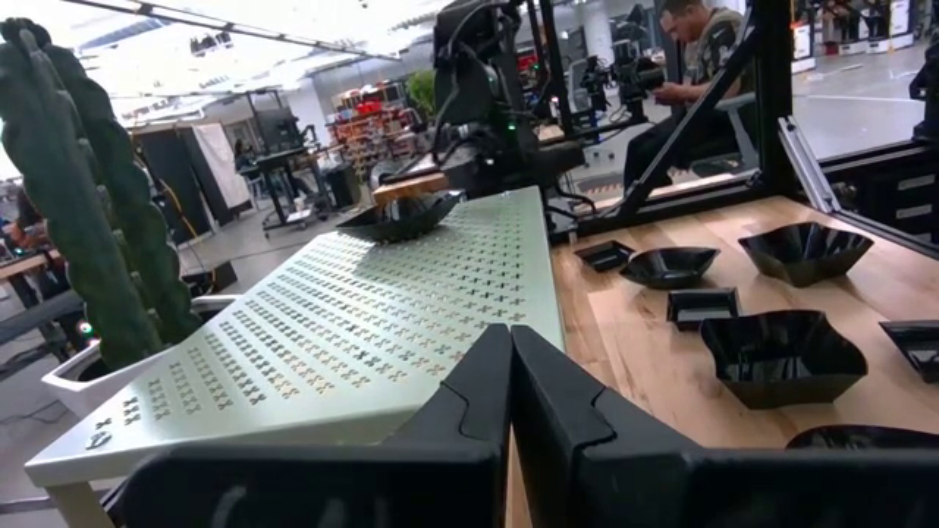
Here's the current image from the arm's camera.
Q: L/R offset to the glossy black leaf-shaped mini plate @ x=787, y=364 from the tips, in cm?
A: right: 28.0
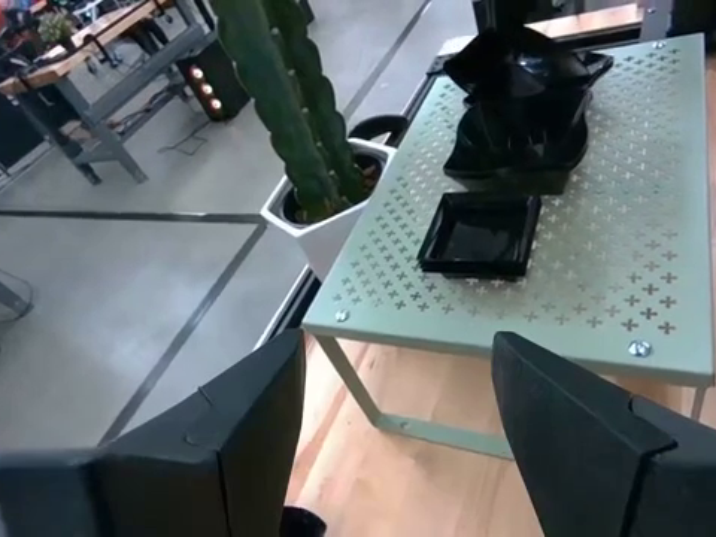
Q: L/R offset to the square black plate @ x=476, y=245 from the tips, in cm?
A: right: 5.8
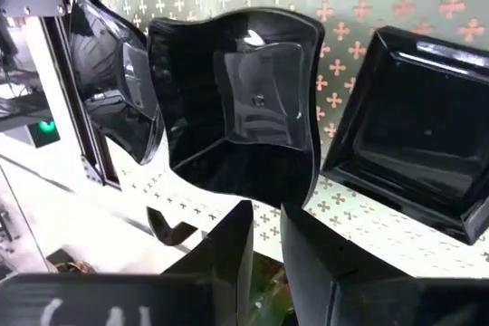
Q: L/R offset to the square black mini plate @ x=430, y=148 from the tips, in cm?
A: right: 6.3
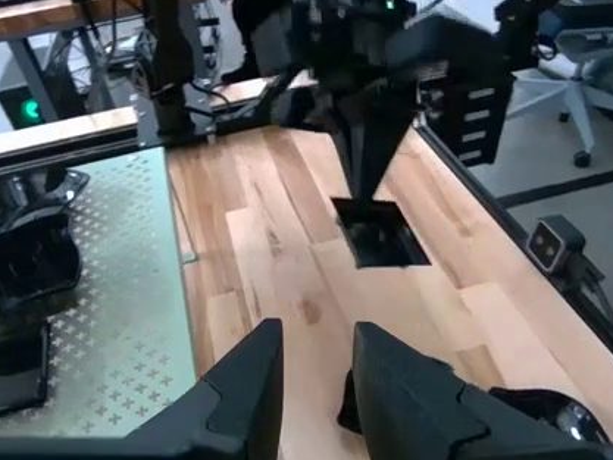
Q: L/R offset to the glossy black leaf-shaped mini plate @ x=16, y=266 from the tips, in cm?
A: left: 21.9
